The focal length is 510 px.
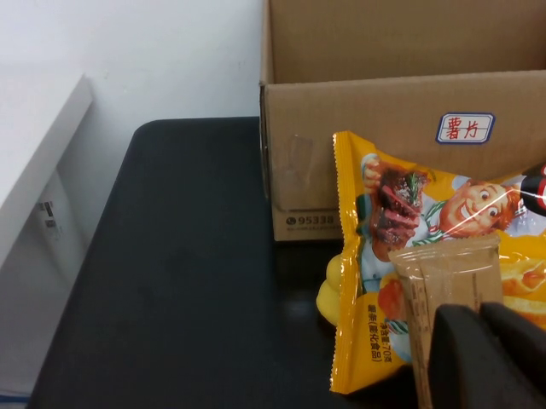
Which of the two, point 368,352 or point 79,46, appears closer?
point 368,352

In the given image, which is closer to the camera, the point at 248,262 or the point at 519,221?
the point at 519,221

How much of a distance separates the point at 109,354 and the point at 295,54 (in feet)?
1.168

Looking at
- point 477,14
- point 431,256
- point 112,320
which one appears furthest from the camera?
point 477,14

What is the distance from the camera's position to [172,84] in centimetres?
59.2

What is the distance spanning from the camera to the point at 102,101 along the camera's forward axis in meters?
0.606

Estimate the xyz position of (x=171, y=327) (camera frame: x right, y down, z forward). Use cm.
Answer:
(-7.4, 8.7, 38.6)

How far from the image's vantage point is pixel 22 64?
1.892 ft

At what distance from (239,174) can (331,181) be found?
15.6cm

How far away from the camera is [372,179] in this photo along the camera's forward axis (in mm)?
342

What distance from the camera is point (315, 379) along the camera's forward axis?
34.7 cm

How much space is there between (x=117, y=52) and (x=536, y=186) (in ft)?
1.467

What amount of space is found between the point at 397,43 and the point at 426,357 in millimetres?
369

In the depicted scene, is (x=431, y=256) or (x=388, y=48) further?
(x=388, y=48)

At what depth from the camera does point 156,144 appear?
58.6 centimetres

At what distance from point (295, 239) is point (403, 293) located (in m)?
0.168

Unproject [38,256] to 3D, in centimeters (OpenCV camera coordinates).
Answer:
(-27.2, 5.3, 61.3)

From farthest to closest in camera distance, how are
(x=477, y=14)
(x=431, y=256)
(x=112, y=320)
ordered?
(x=477, y=14)
(x=112, y=320)
(x=431, y=256)

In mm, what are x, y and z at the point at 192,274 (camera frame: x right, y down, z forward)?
(-64, 53, 427)

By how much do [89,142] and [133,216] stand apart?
202mm

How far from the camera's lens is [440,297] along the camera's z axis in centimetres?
27.7

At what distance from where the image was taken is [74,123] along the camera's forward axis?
0.553 metres

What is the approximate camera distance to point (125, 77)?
587 millimetres
